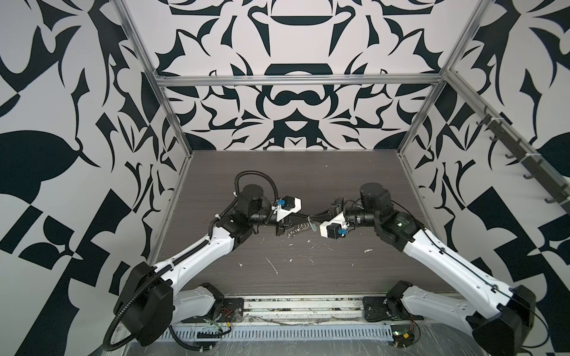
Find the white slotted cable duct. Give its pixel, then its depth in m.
(280, 333), 0.717 m
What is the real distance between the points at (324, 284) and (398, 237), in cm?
40.4
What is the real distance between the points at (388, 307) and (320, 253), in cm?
28.2
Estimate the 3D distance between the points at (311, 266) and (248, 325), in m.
0.288
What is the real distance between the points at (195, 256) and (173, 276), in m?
0.061
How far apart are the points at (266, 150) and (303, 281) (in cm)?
71.5
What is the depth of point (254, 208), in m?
0.615
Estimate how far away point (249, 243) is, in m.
0.903
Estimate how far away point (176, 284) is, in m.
0.438
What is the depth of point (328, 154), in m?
1.259
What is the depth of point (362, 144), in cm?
125.6
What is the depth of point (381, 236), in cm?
54.8
